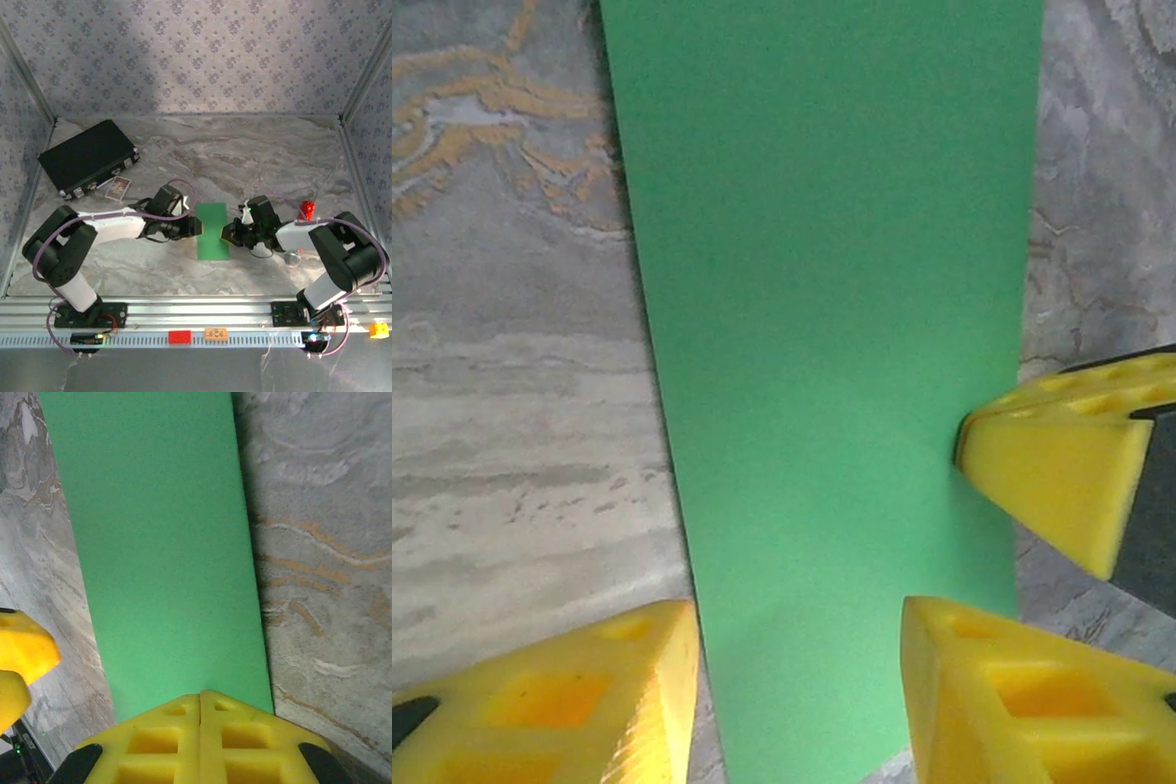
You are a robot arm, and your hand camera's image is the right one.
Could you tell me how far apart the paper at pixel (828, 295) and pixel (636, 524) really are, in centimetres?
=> 5.4 cm
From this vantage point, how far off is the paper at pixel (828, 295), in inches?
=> 4.7 in
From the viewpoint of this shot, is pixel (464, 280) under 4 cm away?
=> no
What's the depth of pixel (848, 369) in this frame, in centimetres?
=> 12.7 cm
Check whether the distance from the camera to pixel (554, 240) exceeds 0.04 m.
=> yes
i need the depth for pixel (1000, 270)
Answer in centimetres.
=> 15.2 cm
